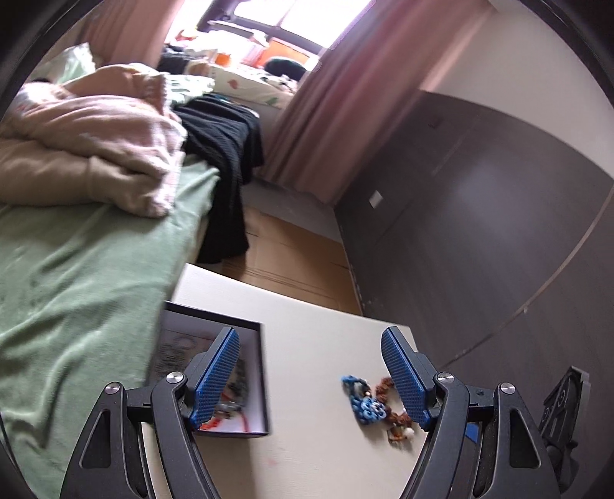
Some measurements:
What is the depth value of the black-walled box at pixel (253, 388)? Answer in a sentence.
I'd estimate 20.2 cm.
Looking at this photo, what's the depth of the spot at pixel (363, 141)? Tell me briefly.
Close to 134.3 cm.
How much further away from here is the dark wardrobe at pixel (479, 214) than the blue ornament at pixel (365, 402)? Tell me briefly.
41.1 cm farther.
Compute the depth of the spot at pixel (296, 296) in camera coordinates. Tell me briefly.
Looks like 99.4 cm.
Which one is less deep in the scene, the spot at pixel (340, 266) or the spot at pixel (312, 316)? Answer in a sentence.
The spot at pixel (312, 316) is closer to the camera.
